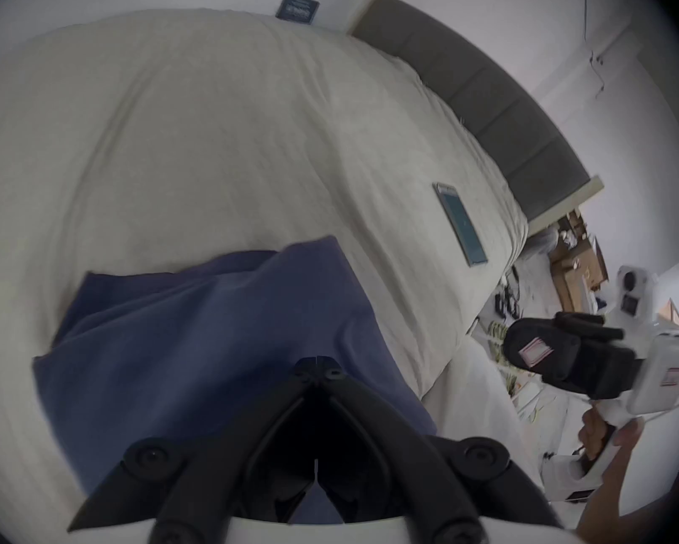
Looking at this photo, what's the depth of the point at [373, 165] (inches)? 12.2
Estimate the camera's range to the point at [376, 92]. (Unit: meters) 0.445
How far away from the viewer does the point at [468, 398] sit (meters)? 0.267
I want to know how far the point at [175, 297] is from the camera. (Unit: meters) 0.131
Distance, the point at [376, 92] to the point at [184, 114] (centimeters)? 43.9
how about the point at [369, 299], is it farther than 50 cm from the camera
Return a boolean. false
